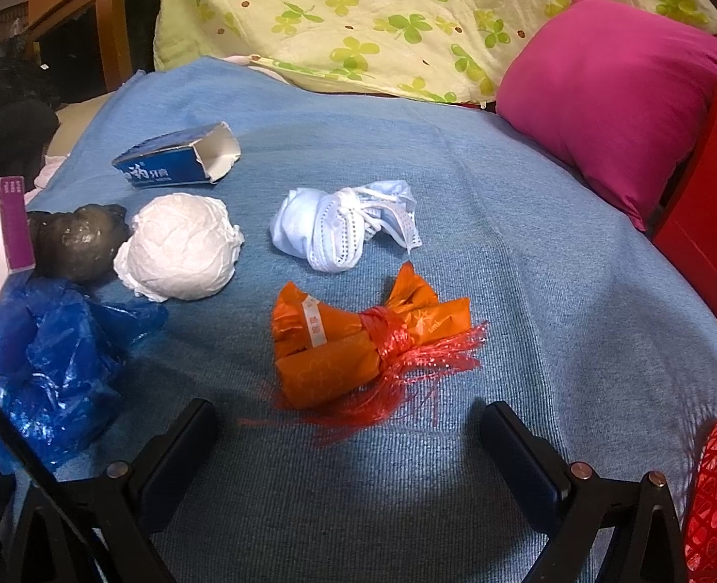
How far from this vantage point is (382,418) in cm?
10.2

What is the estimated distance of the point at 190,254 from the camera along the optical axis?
0.124 m

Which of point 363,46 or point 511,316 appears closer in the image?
point 511,316

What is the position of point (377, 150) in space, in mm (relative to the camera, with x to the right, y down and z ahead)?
(17, -123, 257)

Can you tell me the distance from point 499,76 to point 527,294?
2.296 ft

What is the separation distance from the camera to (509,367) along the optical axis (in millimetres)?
117

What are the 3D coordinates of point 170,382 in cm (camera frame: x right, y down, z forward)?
(-7.6, 3.6, 10.8)

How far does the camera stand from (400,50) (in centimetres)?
53.9

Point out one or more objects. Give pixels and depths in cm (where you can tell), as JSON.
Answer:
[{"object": "dark wad", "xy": [78, 240], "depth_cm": 12.1}, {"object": "white paper ball", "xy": [181, 251], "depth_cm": 12.2}, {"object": "pink pillow", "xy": [609, 101]}, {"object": "yellow clover-print quilt", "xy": [367, 13]}, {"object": "face mask", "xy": [341, 230], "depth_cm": 13.9}, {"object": "blue toothpaste box", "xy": [176, 158], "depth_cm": 17.6}]

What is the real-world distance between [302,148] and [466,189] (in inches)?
5.71

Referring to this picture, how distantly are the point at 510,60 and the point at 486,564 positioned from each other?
2.717 ft

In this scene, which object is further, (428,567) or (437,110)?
(437,110)

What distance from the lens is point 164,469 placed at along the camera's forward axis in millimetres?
61

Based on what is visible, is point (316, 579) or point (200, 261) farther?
point (200, 261)

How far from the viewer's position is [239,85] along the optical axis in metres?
0.378

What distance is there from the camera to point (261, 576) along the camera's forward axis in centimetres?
6.4

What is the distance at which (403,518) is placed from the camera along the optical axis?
0.080 m

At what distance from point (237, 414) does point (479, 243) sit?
0.149 m
